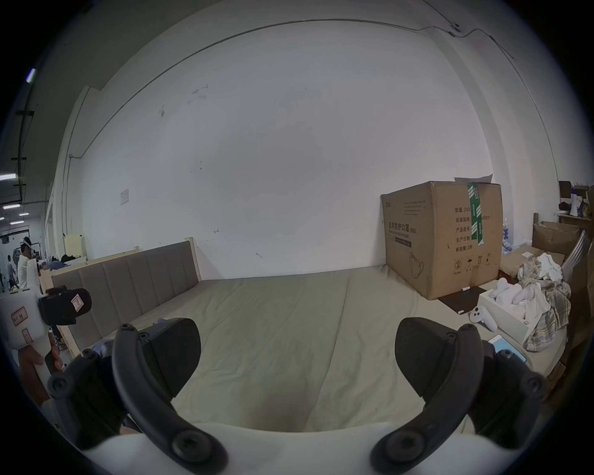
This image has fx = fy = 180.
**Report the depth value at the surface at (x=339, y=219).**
Measured from the camera, the surface at (x=339, y=219) is 46.6 inches away.

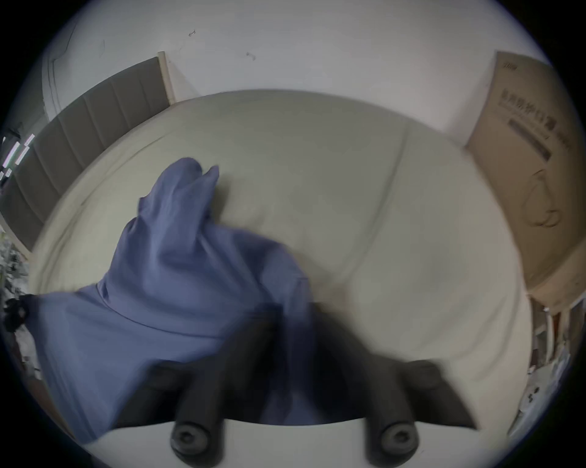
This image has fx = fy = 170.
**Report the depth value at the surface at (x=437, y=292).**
Measured from the camera, the surface at (x=437, y=292) is 4.7 inches away.

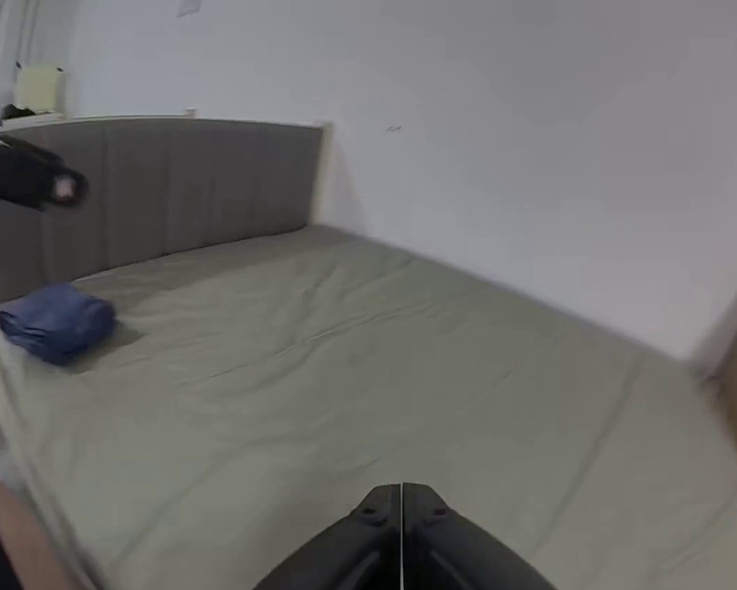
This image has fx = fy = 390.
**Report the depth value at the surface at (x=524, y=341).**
Measured from the camera, the surface at (x=524, y=341) is 33.3 inches away.

